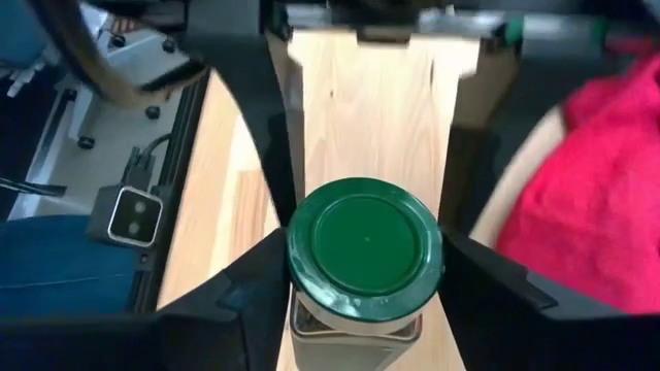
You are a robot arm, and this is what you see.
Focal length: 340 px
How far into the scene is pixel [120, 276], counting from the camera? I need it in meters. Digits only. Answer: 0.539
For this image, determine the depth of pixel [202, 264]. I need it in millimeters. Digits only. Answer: 286
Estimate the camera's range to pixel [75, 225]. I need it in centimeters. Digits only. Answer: 59.9
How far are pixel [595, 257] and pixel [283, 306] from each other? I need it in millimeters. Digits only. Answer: 178
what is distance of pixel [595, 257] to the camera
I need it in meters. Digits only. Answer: 0.176
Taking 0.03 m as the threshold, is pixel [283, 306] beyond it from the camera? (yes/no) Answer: Yes
